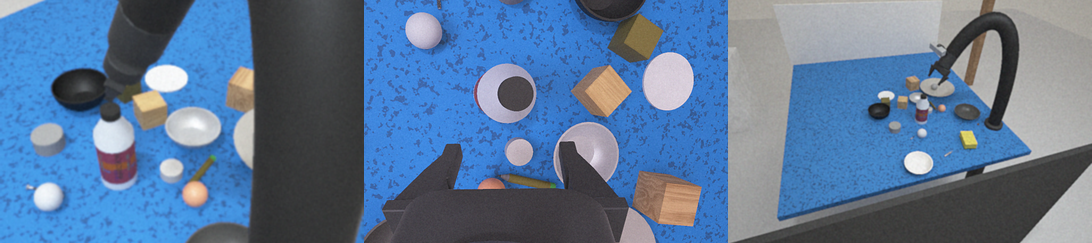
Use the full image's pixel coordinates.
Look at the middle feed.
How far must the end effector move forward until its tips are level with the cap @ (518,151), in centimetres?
17.2 cm
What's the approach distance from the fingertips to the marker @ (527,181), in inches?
6.3 in
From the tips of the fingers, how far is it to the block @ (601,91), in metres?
0.238 m
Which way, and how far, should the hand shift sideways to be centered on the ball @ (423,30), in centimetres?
10.7 cm to the left
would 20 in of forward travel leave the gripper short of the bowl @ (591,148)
no
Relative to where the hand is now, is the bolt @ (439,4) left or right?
left
